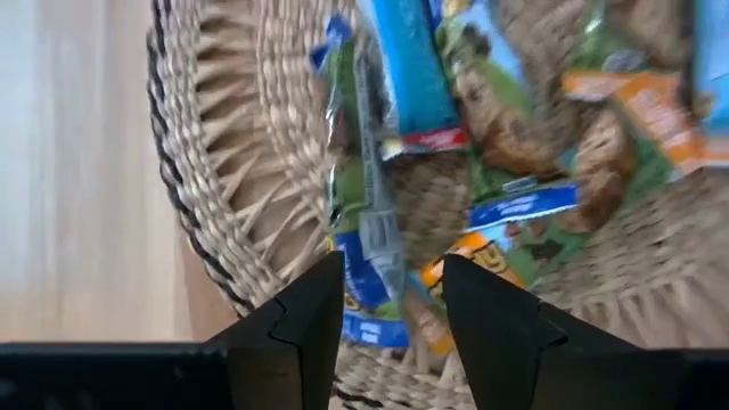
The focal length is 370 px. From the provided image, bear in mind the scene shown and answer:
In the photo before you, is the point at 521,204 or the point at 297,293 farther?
the point at 521,204

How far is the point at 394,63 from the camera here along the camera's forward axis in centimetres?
16.1

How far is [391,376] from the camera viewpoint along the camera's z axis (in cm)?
17.4

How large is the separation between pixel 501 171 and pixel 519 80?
1.58 inches

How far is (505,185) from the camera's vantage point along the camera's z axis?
158mm

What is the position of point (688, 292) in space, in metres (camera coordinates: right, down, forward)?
(0.141, 0.037, 0.160)

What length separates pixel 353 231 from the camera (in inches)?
6.30

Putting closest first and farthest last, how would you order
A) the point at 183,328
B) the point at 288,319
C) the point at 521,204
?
the point at 288,319
the point at 521,204
the point at 183,328

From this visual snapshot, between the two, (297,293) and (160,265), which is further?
(160,265)

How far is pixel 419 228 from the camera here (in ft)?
0.59

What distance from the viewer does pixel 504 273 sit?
151 mm

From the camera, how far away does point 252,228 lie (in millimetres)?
188

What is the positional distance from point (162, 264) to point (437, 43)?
17.7 cm

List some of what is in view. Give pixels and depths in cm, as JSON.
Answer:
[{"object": "green-and-blue bar", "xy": [359, 216], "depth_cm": 16.0}]

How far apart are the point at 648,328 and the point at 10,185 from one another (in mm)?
342

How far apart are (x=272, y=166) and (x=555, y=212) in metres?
0.13

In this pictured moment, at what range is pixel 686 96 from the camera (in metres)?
0.15

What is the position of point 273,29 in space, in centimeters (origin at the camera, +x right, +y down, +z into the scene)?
(-5.1, -9.7, 19.9)
